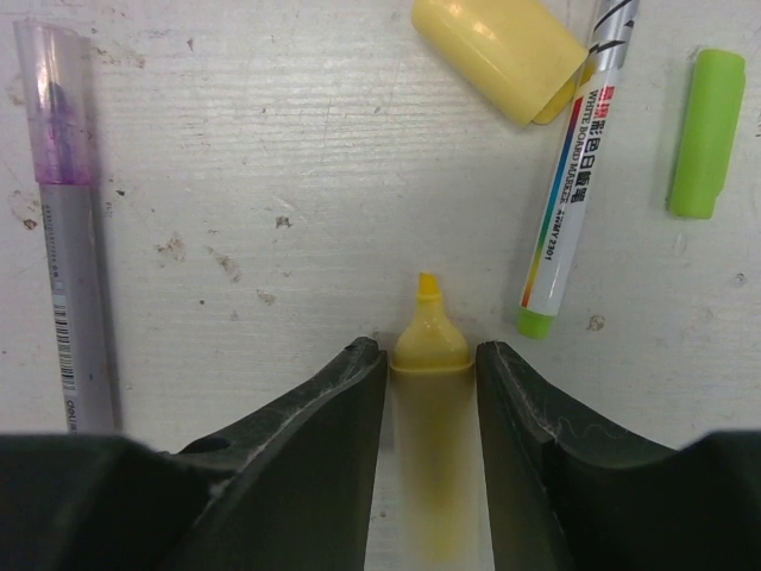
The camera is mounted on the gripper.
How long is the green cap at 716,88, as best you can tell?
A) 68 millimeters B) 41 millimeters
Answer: B
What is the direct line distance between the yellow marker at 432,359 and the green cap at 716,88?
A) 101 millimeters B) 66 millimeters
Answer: A
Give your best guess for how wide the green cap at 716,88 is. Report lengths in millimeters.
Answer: 13 millimeters
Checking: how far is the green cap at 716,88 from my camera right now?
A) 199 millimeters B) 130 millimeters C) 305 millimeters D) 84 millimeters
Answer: B
